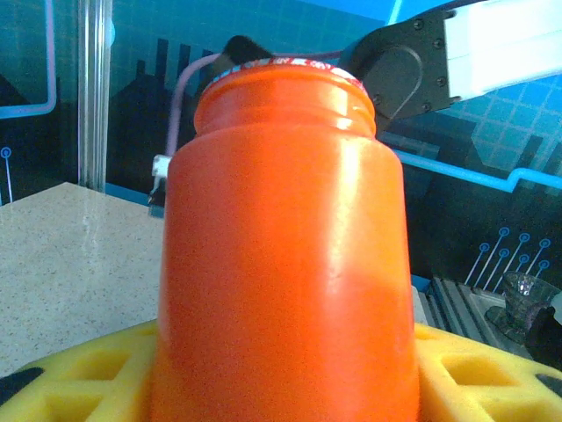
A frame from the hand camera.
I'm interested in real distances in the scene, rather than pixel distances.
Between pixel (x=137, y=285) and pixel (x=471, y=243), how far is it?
576 millimeters
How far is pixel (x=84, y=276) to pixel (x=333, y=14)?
535 millimeters
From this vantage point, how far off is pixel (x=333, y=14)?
543 millimeters
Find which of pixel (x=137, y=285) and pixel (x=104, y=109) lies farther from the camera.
Pixel (x=104, y=109)
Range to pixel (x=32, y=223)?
521 millimeters
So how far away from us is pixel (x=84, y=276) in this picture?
445 millimeters
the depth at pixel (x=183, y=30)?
593 millimeters
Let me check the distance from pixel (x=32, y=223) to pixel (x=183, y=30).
403 millimeters
